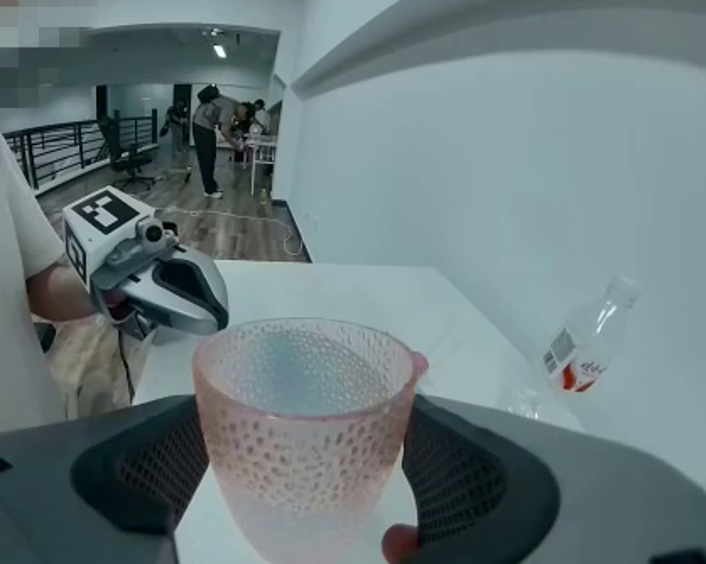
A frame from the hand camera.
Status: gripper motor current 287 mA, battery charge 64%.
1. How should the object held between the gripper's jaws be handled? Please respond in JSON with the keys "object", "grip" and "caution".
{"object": "translucent pink textured cup", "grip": "hold opposite sides with gentle, even pressure", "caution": "keep it upright and avoid squeezing too hard"}
2. What's the length of the vector from pixel (x=81, y=176) to the cup at (x=303, y=436) in m?
About 5.93 m
3. From the camera's point of view, which is nearer: the cup at (x=303, y=436) or pixel (x=179, y=196)?
The cup at (x=303, y=436)
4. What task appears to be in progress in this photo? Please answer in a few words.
Gripping and moving a cup.
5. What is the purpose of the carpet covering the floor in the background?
The floor is wood-look planking, not carpet.
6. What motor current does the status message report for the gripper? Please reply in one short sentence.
The reported gripper motor current is 287 mA.
7. Could you figure out which of pixel (x=264, y=93) and pixel (x=284, y=429) is farther away?
Pixel (x=264, y=93)
